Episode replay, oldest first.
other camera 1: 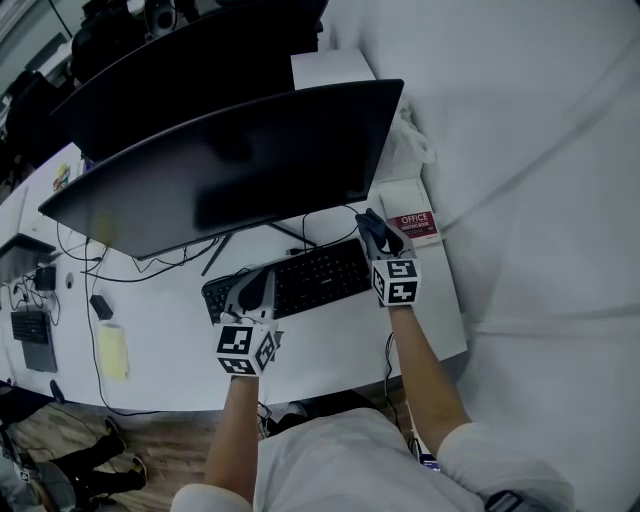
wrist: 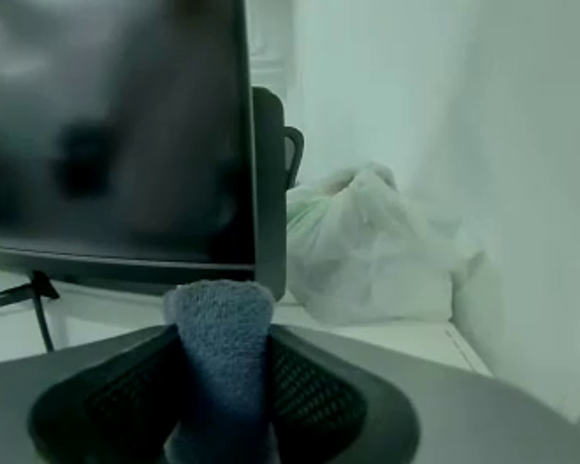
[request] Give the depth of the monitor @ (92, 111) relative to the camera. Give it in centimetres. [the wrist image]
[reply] 13.6 centimeters.
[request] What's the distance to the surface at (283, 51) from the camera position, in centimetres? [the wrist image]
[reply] 266.1 centimeters.
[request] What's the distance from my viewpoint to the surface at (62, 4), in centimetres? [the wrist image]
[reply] 10.3 centimeters.
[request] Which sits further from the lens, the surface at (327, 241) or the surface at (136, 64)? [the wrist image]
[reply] The surface at (327, 241).
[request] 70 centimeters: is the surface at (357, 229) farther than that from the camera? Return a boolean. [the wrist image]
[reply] False
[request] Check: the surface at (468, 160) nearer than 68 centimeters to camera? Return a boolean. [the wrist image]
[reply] True
